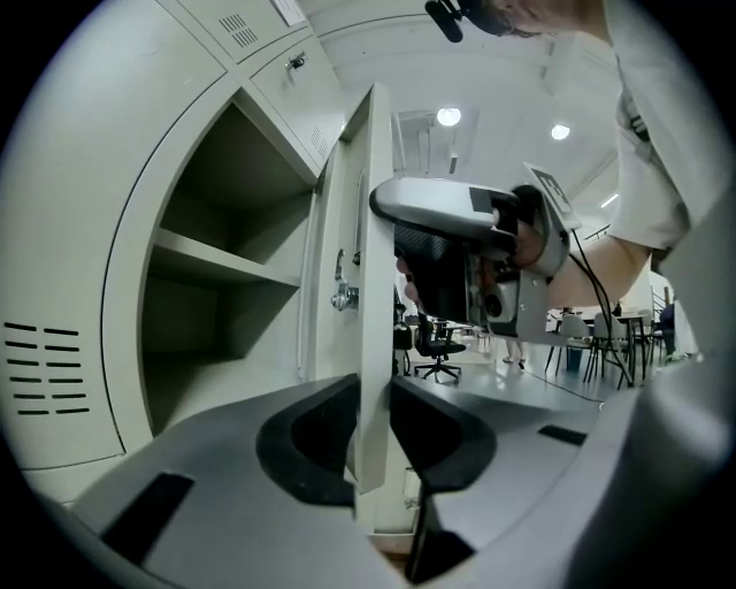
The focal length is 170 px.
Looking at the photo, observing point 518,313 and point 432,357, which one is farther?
point 432,357

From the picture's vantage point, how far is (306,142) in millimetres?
276

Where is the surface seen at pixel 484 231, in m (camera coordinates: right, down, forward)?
(0.072, -0.039, 0.095)

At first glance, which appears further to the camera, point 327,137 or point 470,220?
point 327,137

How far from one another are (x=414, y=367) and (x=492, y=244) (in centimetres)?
241.5

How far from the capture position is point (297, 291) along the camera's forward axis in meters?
0.352

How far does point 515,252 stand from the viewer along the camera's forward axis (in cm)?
10.4

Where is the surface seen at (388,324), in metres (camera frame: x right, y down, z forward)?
(0.011, 0.020, 0.106)

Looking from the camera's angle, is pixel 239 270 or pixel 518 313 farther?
pixel 239 270

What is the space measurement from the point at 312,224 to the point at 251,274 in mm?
168

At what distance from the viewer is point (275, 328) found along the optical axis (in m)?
0.365

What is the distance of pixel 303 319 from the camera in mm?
329

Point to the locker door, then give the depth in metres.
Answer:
(372, 229), 0.111 metres

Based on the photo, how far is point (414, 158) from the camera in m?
3.875

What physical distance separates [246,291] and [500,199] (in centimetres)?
51.6

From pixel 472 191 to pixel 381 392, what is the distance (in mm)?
136

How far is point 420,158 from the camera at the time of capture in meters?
3.857

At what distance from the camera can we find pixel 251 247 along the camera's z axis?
16.71 inches
